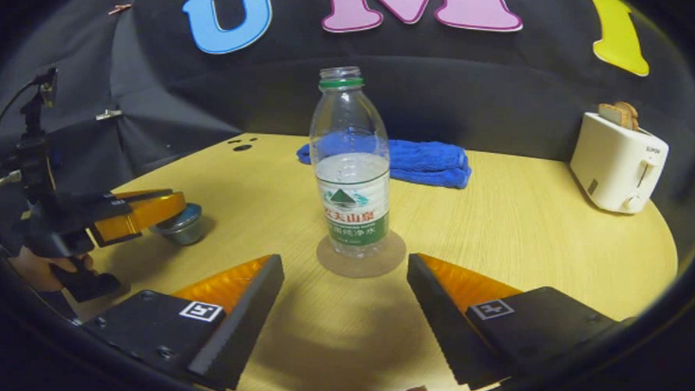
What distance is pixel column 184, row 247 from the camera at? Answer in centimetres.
30.5cm
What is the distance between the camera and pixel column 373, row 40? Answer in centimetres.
49.0cm
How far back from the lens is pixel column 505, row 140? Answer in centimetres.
52.8cm
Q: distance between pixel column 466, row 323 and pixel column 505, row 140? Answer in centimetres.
60.1cm
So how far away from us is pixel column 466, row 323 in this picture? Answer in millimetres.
77mm
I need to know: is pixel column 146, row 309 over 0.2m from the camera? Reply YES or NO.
NO
